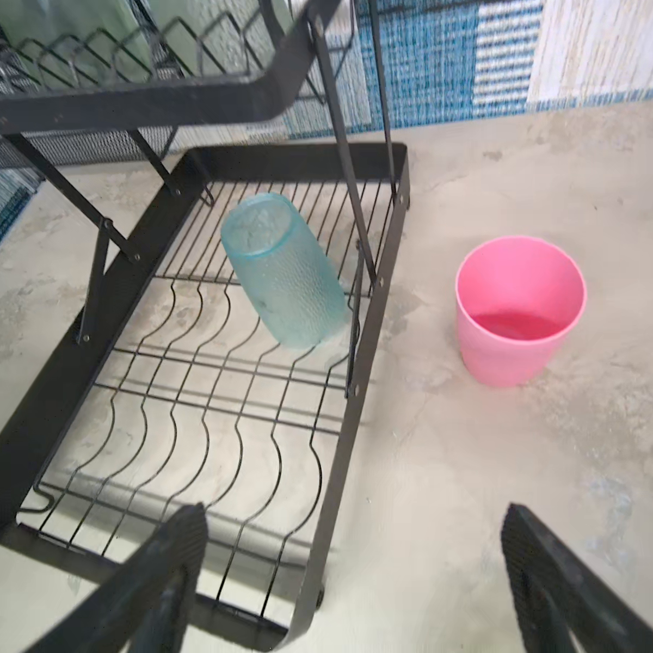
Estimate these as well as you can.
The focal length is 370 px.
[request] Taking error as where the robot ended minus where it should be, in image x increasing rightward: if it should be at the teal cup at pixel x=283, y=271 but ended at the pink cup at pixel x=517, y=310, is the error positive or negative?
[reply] Positive
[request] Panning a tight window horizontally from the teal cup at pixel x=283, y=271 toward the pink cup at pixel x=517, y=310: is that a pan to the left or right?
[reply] Right
